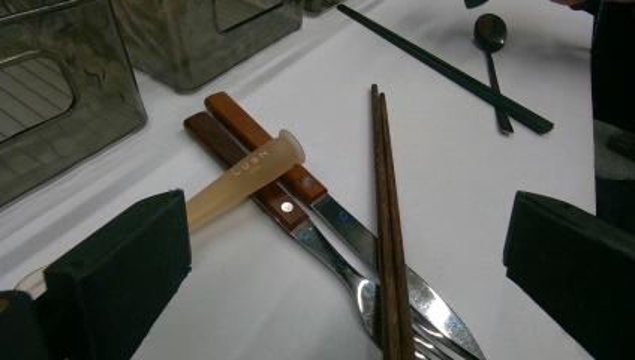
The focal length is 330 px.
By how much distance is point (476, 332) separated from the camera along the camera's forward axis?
142mm

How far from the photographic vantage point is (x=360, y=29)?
12.77 inches

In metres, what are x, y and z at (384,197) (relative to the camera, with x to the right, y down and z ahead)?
(0.038, 0.010, 0.179)

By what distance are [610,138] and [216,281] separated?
1.481 m

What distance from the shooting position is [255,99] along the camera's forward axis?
0.749 ft

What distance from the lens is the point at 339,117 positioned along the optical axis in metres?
0.227

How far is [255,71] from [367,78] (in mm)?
90

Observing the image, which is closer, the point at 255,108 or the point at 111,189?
the point at 111,189

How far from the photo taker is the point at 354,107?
23.7cm

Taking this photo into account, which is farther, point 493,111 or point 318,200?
point 493,111

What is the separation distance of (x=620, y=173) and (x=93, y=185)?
142.3 cm

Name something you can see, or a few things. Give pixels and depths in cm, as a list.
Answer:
- fork (330, 260): 15.3 cm

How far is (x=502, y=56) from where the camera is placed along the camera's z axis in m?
0.327

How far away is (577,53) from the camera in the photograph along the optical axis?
35.6 cm

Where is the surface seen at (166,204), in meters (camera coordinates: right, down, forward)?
(-0.035, 0.006, 0.077)

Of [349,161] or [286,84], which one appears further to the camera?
[286,84]

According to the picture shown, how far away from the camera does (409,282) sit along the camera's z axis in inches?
5.97

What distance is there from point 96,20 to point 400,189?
0.174 m
